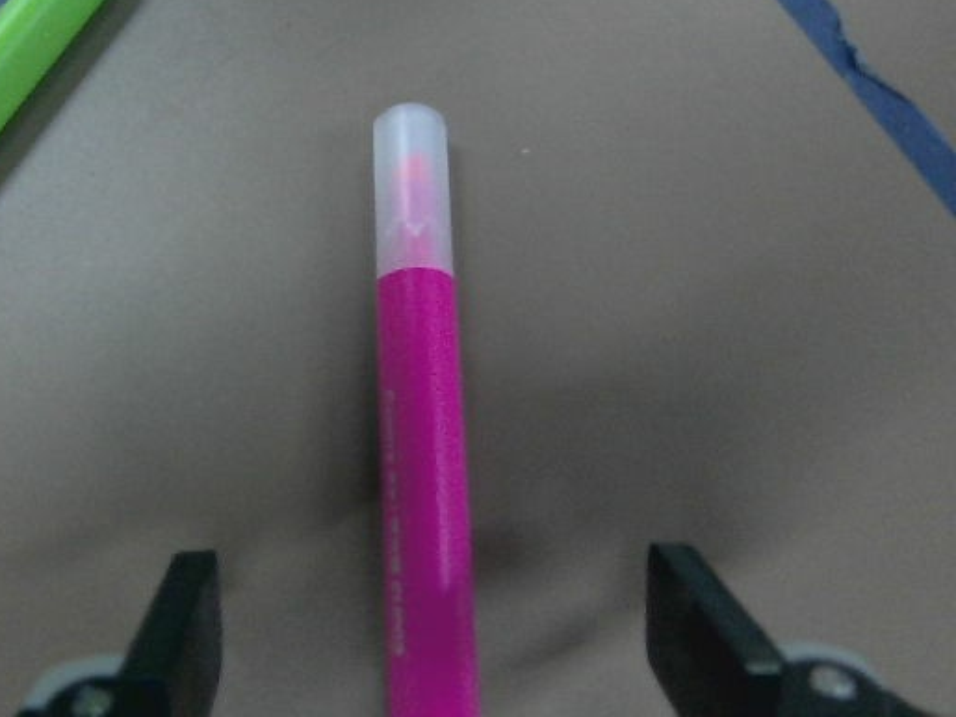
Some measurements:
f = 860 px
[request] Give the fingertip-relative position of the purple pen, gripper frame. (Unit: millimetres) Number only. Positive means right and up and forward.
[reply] (-1, 29, 2)
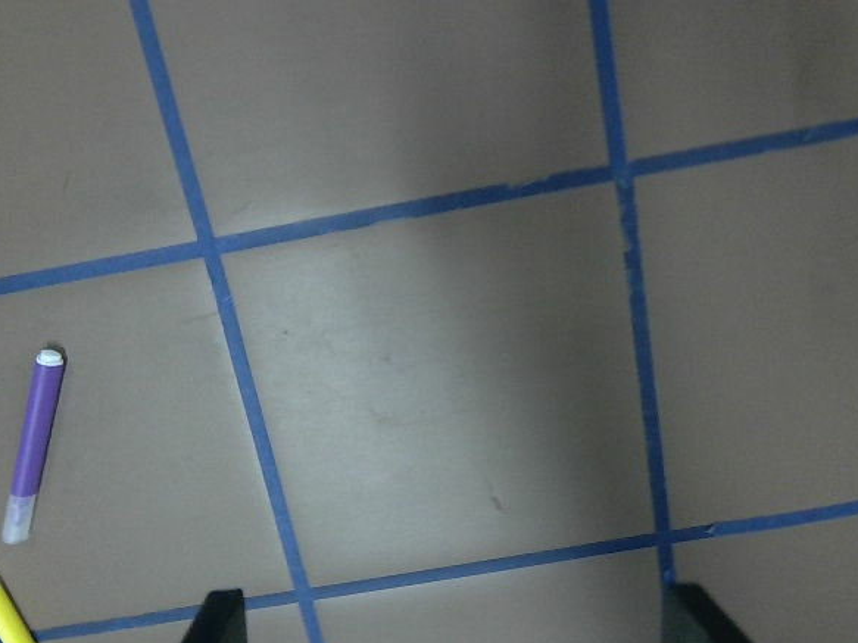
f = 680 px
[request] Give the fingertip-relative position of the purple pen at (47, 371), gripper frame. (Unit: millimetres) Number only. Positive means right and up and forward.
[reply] (-222, 20, 248)
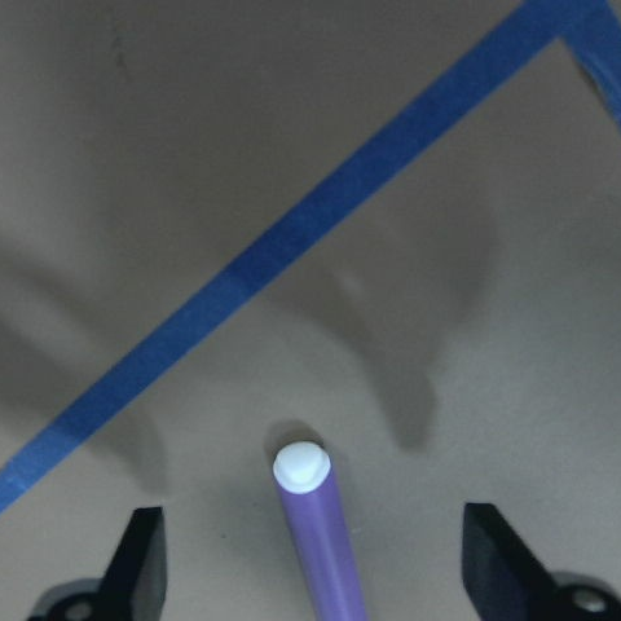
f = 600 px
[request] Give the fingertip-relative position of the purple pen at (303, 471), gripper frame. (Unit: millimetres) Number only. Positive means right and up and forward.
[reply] (-3, 18, -5)
